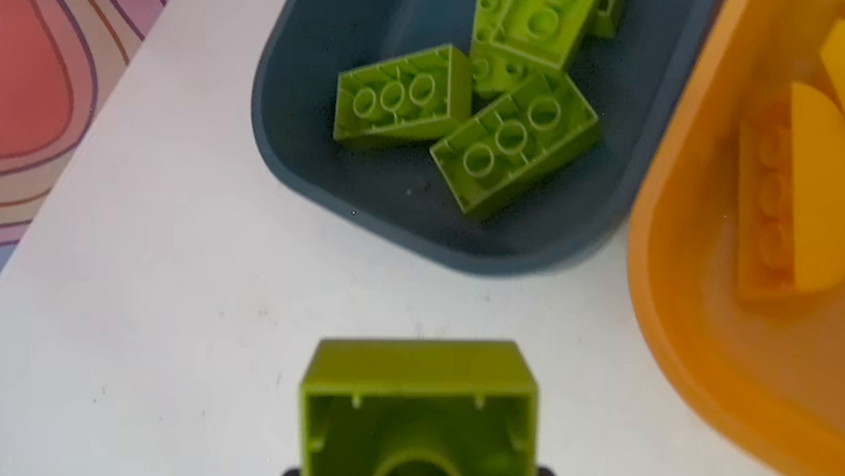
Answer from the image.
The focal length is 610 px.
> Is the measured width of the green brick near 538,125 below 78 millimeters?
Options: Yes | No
Yes
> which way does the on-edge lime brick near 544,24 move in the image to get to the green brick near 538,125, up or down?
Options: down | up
down
